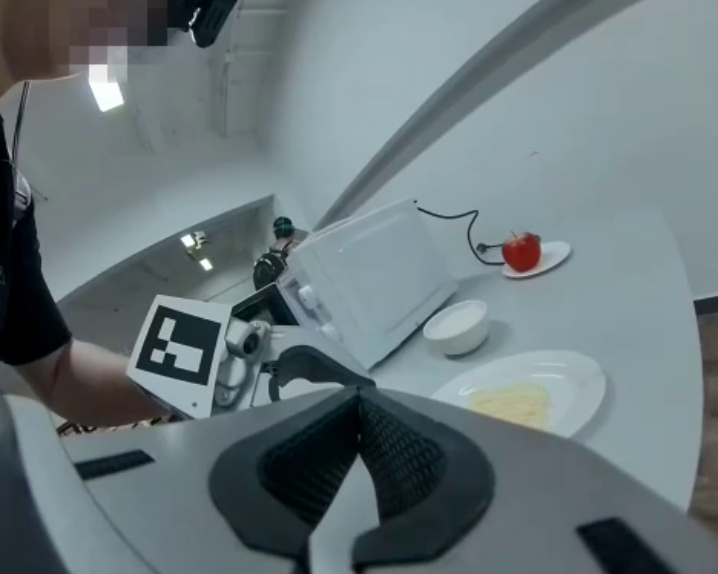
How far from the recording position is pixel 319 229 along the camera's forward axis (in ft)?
9.196

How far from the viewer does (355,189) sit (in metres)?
1.938

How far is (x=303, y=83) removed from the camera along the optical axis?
1532 mm

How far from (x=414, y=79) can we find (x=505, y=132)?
54.3 centimetres

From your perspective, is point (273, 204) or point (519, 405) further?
point (273, 204)

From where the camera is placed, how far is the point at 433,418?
0.255 ft

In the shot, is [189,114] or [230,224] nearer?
[189,114]

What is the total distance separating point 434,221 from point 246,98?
2513 millimetres

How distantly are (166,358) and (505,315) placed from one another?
42.2 centimetres

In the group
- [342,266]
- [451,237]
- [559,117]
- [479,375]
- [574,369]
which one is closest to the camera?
[574,369]

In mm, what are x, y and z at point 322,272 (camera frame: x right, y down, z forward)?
(-59, -24, 375)

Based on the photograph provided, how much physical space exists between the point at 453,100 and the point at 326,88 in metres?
1.002

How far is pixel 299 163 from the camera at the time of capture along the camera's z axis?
2212 mm

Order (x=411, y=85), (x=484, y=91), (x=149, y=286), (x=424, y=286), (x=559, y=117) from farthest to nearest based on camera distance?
(x=149, y=286)
(x=411, y=85)
(x=484, y=91)
(x=559, y=117)
(x=424, y=286)

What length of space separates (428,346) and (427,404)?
317 mm

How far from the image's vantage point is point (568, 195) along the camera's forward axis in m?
0.803

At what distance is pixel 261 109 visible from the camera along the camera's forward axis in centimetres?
221.0

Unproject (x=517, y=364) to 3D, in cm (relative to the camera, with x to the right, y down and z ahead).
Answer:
(17.4, 8.7, 21.9)

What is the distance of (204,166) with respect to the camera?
2305 millimetres

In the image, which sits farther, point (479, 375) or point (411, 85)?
point (411, 85)

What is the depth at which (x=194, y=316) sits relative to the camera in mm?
158

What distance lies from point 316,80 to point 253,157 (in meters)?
1.568

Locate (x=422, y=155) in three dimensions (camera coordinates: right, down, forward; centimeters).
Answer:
(40.4, -83.6, 132.2)
